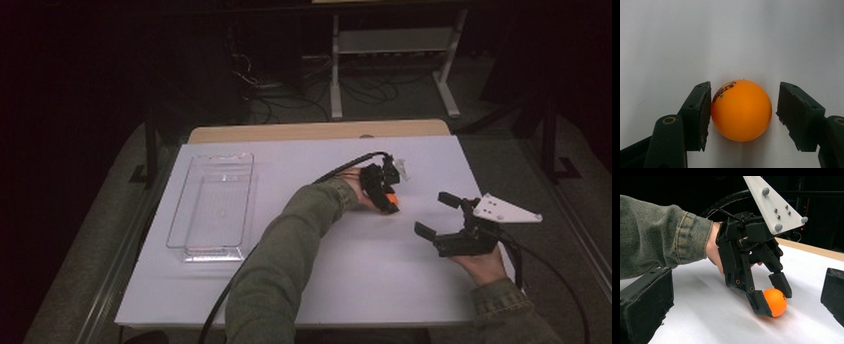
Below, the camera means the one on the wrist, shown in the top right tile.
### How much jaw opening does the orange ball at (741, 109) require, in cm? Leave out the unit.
3.3

